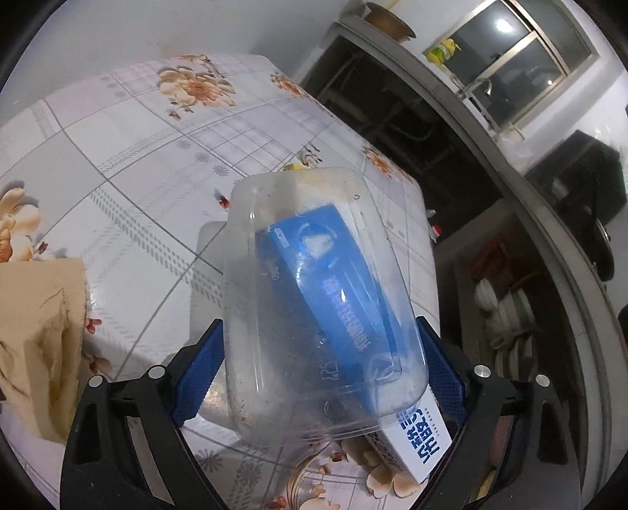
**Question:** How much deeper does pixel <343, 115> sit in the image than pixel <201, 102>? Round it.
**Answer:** Roughly 105 centimeters.

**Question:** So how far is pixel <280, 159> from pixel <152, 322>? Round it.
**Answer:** ~23 centimeters

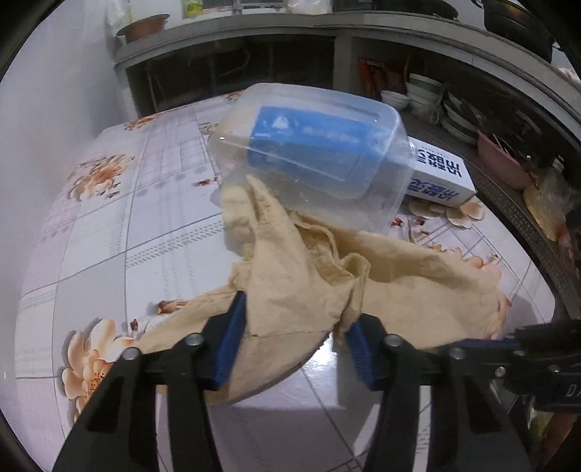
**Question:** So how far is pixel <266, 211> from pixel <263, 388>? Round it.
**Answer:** ~10 centimeters

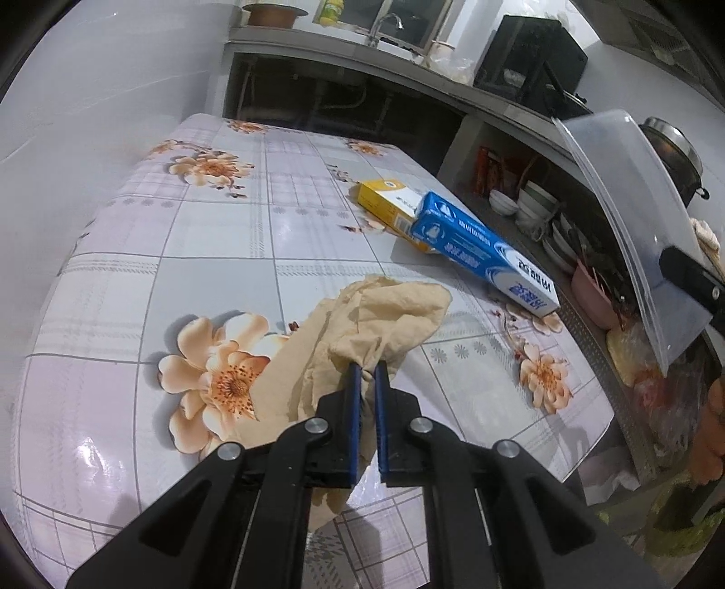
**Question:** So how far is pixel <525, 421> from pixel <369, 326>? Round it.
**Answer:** ~16 centimeters

